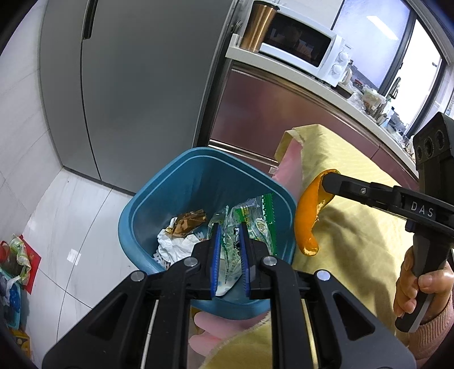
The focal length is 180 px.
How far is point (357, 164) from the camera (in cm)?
31.1
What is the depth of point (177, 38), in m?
0.340
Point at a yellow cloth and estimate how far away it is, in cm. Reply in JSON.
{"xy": [363, 242], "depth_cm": 16.1}
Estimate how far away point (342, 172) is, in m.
0.249
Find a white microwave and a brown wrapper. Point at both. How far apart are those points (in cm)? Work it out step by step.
White microwave: at (295, 40), depth ≈ 50.8 cm
Brown wrapper: at (186, 222), depth ≈ 29.6 cm
Difference in the image plane ≈ 75.4 cm
Depth difference = 50.8 - 29.6 = 21.2 cm
Straight-line distance = √(difference in the image plane² + depth difference²) = √(75.4² + 21.2²) = 78.3 cm
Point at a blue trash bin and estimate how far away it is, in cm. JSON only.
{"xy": [205, 178], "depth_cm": 30.0}
